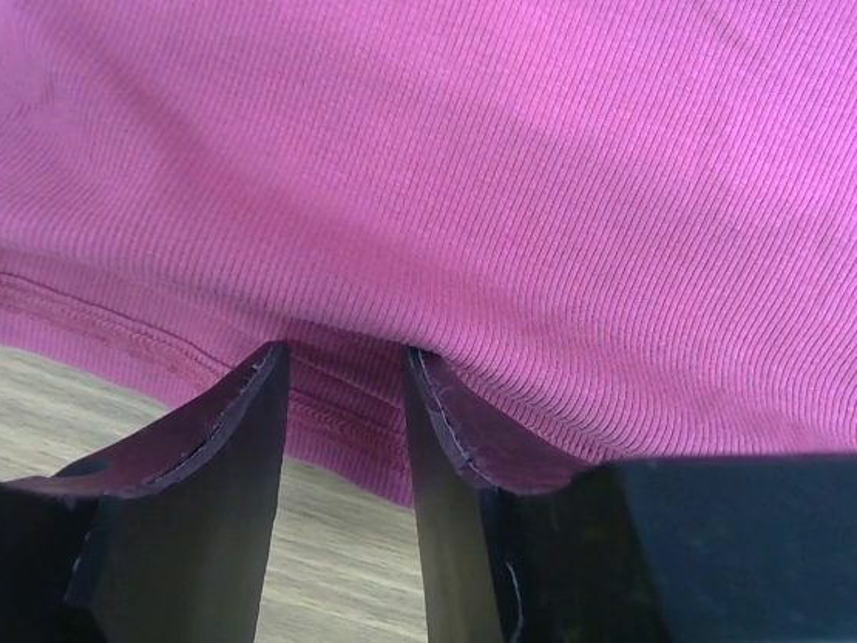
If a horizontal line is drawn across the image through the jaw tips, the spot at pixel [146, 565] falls below it.
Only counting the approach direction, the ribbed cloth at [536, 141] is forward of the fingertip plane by 31 mm.
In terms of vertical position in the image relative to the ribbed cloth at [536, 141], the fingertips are further down.
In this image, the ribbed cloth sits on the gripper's right.
